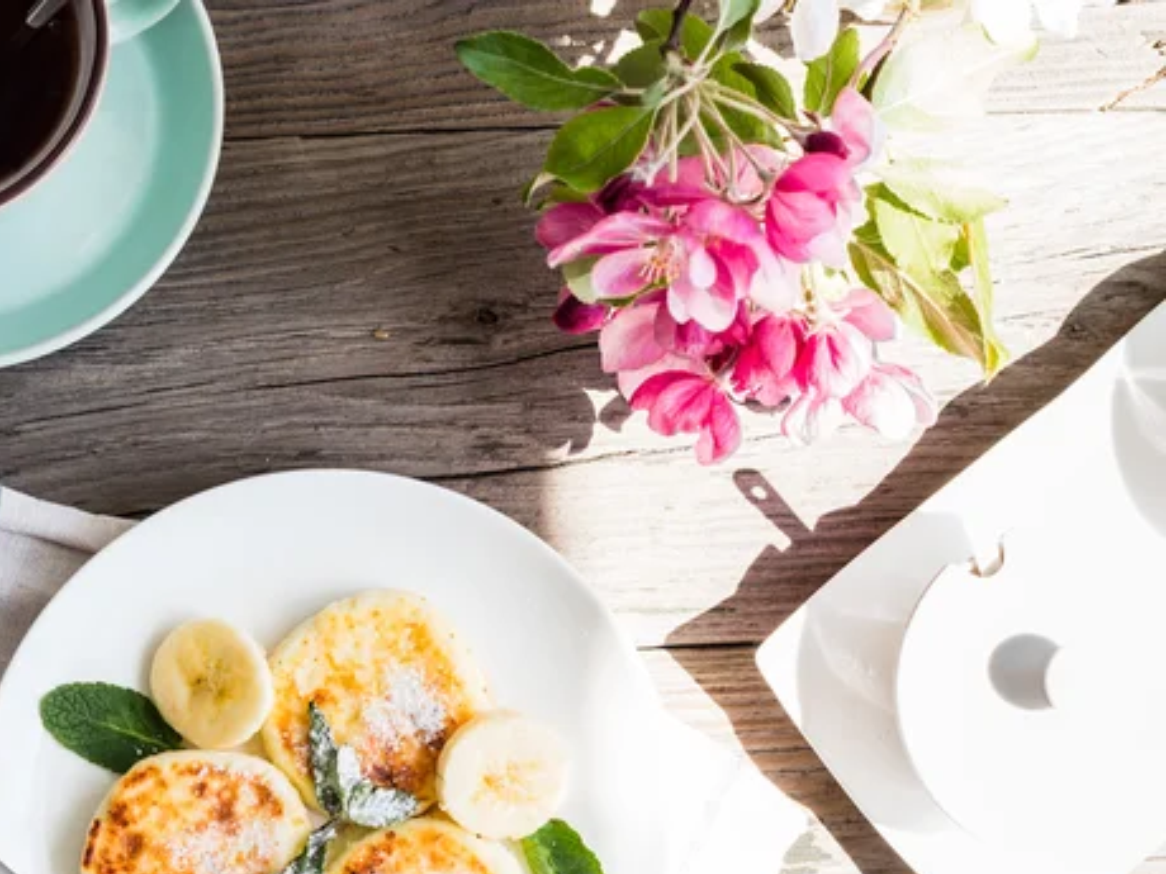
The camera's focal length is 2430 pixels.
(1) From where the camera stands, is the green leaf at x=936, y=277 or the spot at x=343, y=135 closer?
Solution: The green leaf at x=936, y=277
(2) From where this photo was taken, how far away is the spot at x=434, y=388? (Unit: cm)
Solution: 74.5 cm
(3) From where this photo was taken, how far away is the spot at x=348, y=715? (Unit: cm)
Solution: 70.5 cm
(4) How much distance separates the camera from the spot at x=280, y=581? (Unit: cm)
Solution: 72.1 cm
